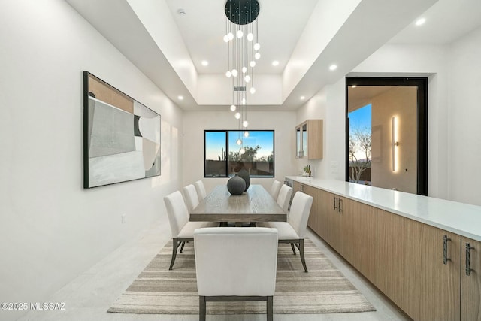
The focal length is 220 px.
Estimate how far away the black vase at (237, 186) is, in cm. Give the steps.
Opposite edges: (235, 175), (235, 195)
Actual size ≈ 27.7 cm
Size in pixels = 195 − 175 = 20 px
Distance = focal length × actual size / size in pixels = 220 × 27.7 / 20 = 304.7 cm
